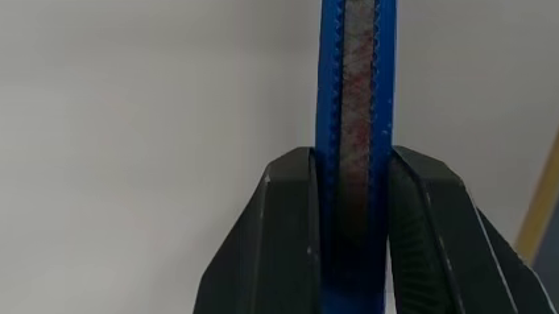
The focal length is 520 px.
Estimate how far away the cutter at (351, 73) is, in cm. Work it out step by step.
Physical size ≈ 1.3 cm
Endpoints: (318, 72), (394, 75)
Apparent size = √((394 - 318)² + (75 - 72)²) = 76 px
Depth = focal length × physical size / apparent size = 520 × 1.3 / 76 = 8.9 cm
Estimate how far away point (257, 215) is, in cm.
7.2
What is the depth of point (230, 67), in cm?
11.7
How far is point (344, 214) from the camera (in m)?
0.086
